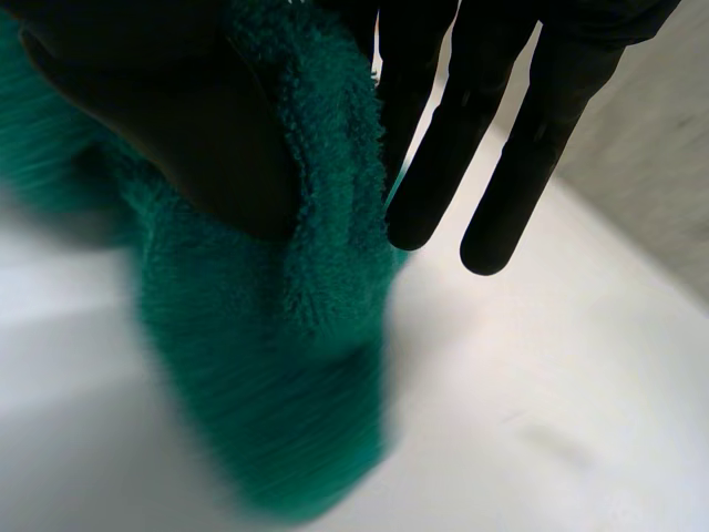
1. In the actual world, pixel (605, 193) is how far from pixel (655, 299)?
8.8 inches
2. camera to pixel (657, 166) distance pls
22.4 inches
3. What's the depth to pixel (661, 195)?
22.4 inches
